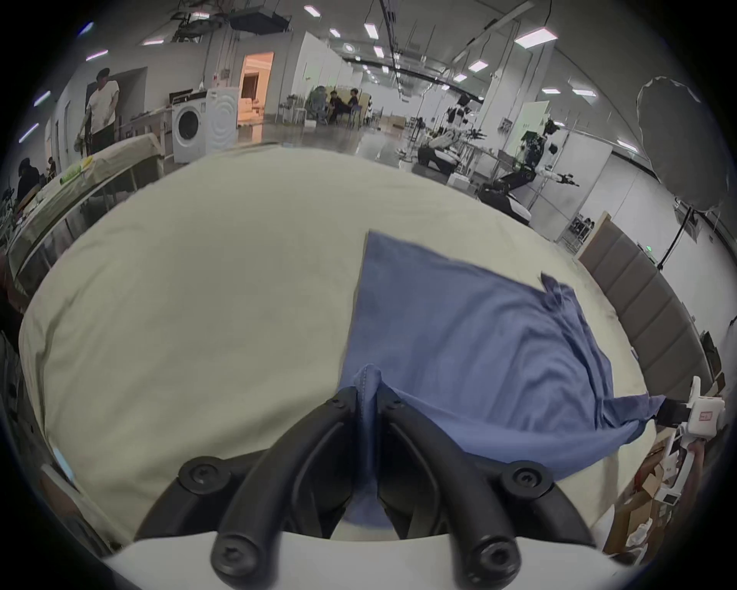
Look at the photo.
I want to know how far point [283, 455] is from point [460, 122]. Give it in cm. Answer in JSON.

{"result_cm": 436.1}

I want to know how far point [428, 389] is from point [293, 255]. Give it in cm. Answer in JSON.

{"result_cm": 25.4}

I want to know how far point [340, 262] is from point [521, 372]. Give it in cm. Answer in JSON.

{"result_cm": 31.9}

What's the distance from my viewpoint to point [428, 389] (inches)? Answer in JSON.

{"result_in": 8.1}

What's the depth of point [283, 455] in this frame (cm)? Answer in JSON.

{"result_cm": 5.7}

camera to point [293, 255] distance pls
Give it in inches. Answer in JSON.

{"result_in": 12.1}

